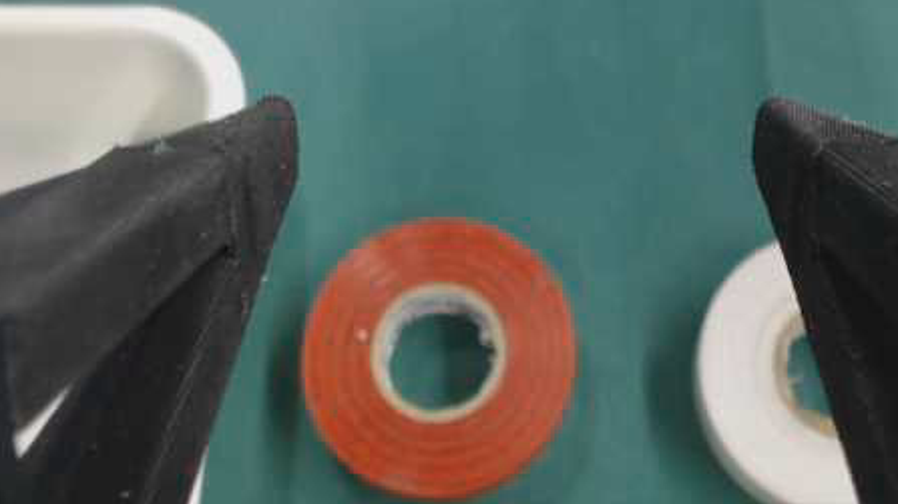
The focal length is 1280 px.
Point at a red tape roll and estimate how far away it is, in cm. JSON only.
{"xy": [424, 268], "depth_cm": 35.5}
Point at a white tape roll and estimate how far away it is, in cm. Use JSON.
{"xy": [782, 450], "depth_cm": 33.4}
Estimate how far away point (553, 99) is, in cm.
39.7
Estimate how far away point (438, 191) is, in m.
0.38
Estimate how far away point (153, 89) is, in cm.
37.5
